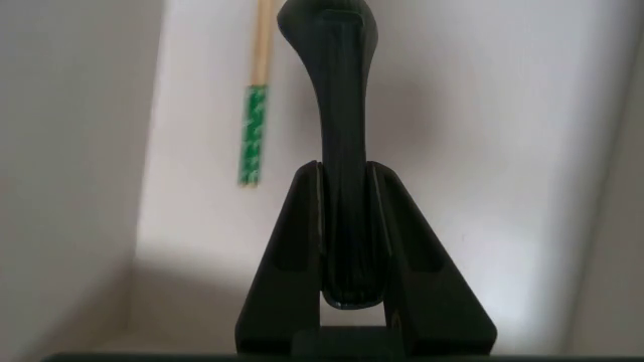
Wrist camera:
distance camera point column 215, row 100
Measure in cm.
25.9 cm.
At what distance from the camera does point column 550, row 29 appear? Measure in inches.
8.5 in.
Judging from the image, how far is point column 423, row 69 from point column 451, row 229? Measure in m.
0.115 m.
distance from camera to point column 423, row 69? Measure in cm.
23.1 cm.
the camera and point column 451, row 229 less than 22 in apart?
Yes.
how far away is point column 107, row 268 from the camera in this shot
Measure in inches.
9.8 in.
